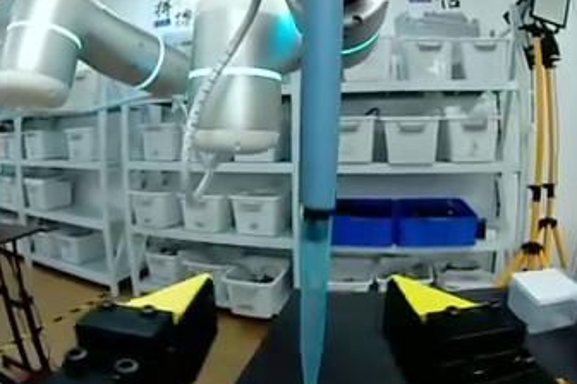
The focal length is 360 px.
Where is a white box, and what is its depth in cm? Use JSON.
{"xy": [411, 134], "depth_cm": 168.9}
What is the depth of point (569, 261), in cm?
200.9
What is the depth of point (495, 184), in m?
2.138
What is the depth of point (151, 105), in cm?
258.6
